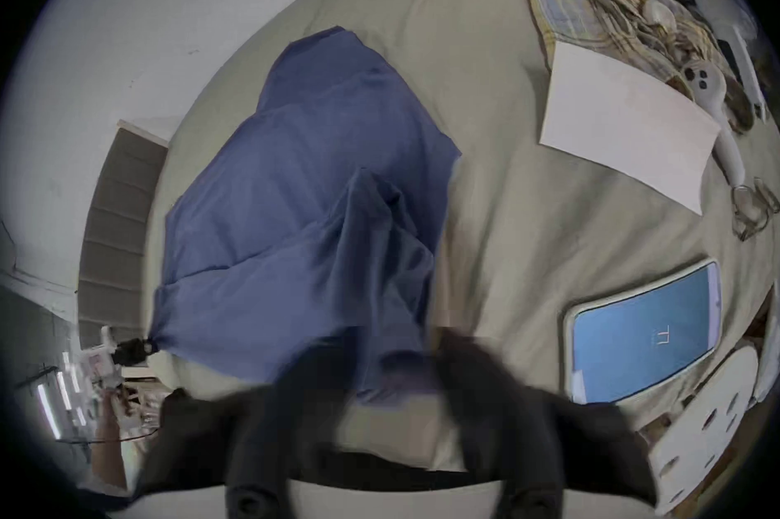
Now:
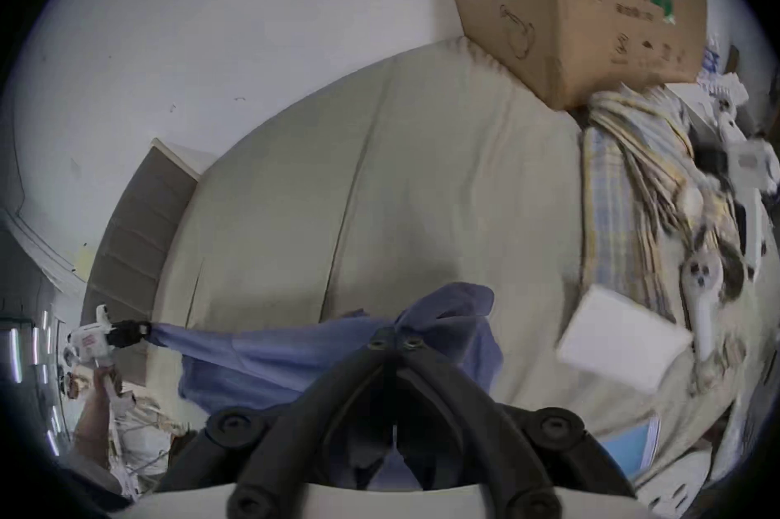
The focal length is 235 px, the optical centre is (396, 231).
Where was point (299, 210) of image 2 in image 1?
[246, 108]
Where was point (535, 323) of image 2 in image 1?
[500, 111]
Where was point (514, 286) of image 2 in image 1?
[462, 81]
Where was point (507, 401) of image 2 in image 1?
[484, 216]
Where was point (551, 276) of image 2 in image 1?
[508, 67]
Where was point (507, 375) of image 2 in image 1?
[477, 180]
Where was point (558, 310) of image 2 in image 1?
[527, 97]
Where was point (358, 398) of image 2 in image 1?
on the gripper
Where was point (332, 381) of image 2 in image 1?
on the gripper
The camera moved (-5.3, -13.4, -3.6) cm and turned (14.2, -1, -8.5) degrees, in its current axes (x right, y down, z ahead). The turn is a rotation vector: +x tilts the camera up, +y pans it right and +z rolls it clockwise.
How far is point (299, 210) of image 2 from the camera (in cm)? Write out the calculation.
Same point in image 1: (246, 108)
Lens distortion: too large to triangulate
Estimated depth ≈ 42.8 cm
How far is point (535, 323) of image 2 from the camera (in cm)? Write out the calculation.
Same point in image 1: (500, 111)
Lens distortion: too large to triangulate
Estimated depth ≈ 20.5 cm
